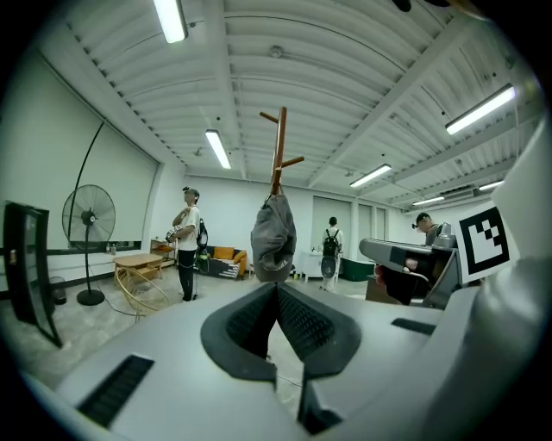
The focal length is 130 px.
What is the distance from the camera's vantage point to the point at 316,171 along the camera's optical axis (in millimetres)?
4315

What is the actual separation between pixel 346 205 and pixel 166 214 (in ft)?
24.217

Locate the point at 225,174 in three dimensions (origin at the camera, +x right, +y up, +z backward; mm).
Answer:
(-2003, 1763, -4711)

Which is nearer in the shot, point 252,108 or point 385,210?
point 252,108

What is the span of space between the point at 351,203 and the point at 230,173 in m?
5.331

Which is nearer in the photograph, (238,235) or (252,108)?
(252,108)

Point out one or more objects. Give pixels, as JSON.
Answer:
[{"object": "bag", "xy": [272, 238]}]

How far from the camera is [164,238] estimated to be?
4.069 meters

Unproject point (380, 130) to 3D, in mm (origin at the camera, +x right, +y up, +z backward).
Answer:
(2250, 1946, -2050)

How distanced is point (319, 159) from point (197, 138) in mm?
3538

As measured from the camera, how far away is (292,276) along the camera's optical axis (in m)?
4.561

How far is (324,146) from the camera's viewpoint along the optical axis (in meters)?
3.020

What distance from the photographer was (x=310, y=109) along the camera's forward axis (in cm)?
199.6

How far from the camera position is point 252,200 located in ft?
15.950

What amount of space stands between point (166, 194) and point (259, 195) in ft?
11.440

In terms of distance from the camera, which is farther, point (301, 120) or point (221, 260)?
point (221, 260)

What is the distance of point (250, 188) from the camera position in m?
4.914

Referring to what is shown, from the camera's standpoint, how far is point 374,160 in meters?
3.101
